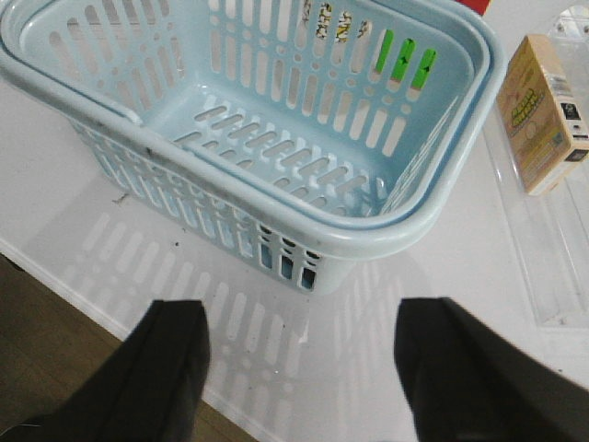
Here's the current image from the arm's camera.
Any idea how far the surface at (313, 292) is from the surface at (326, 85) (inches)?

About 7.8 inches.

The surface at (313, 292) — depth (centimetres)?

About 39.1 centimetres.

